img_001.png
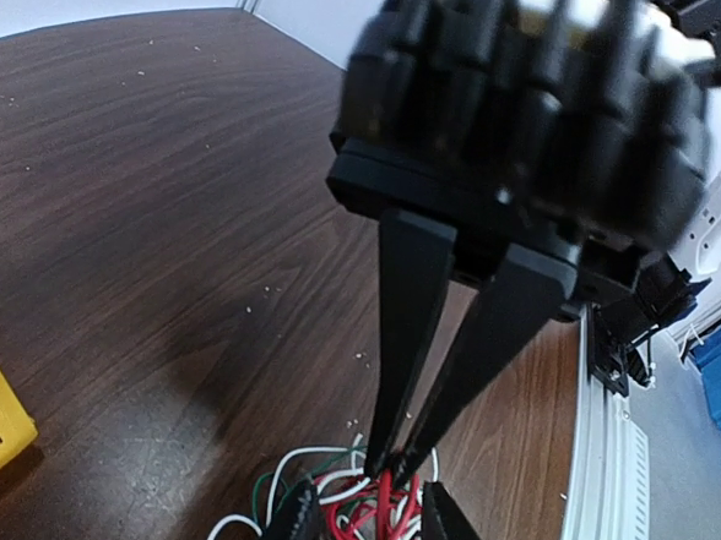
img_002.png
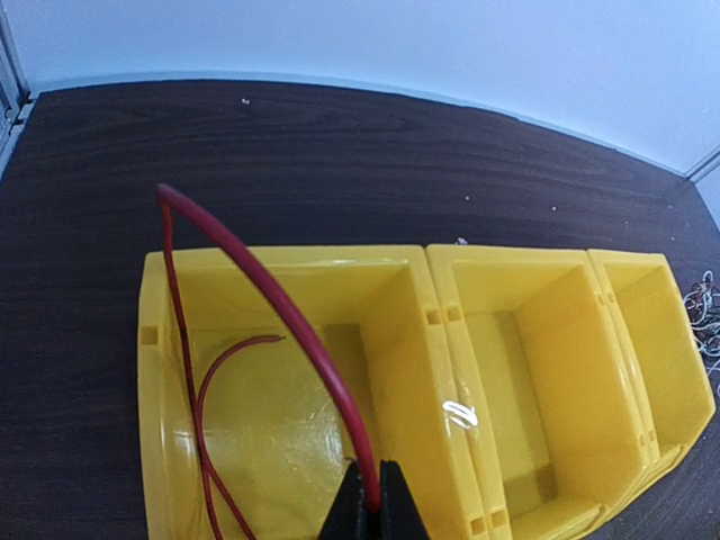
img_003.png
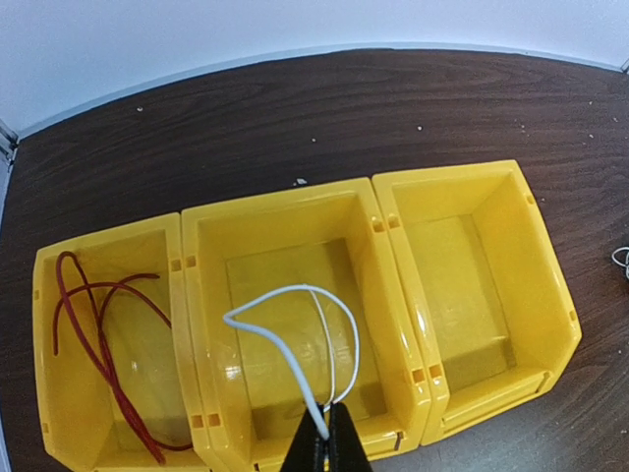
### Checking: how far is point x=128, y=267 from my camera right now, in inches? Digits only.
8.8

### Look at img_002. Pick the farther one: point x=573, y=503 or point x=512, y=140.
point x=512, y=140

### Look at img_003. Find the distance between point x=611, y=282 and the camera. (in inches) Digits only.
10.7

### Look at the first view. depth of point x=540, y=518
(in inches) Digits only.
9.3

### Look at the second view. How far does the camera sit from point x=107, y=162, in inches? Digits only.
8.7

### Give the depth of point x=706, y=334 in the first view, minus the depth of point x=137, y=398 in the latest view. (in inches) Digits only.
13.4

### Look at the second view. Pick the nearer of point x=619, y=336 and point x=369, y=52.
point x=619, y=336

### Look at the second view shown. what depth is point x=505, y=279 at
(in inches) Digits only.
8.0

